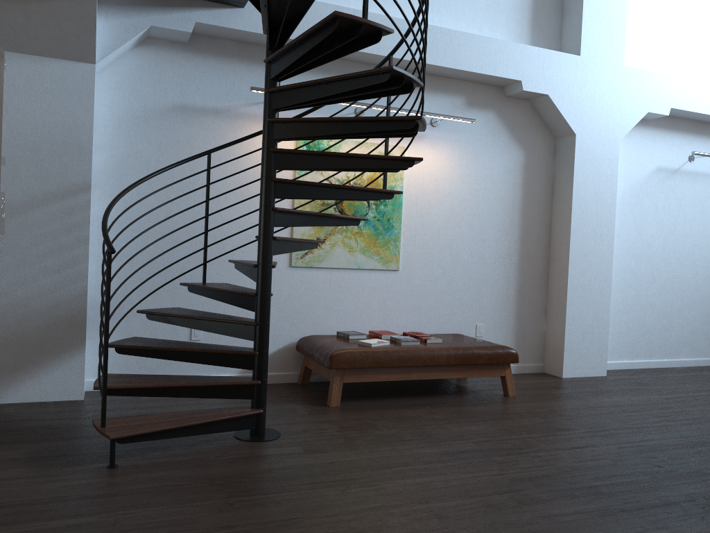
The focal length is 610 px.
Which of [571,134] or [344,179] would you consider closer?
[344,179]

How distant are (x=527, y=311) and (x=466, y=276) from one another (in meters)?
0.87

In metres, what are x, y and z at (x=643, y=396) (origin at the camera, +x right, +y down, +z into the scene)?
(2.69, 1.21, 5.73)

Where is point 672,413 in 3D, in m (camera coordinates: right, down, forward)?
(2.63, 1.22, 5.11)

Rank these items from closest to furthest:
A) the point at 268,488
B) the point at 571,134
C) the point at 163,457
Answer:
the point at 268,488 → the point at 163,457 → the point at 571,134

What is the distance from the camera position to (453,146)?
618 centimetres

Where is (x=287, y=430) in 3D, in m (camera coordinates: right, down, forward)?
(-0.46, 1.10, 4.14)

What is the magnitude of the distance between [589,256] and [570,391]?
1544mm

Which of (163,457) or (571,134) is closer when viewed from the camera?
(163,457)

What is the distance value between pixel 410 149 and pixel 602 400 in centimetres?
292

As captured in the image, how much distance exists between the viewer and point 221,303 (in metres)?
5.36

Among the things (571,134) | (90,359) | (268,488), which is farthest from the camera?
(571,134)

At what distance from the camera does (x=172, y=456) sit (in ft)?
11.6

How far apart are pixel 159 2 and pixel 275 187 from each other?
2013 mm

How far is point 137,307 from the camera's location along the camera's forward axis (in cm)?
510

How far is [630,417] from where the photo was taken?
4.93 m

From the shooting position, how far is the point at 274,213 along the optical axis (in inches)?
157

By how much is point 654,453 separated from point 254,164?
3.82m

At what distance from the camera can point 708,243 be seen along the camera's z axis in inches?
300

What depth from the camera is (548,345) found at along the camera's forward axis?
6664 mm

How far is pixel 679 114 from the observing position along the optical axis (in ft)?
23.6

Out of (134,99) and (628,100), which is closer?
(134,99)

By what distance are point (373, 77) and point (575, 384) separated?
411cm
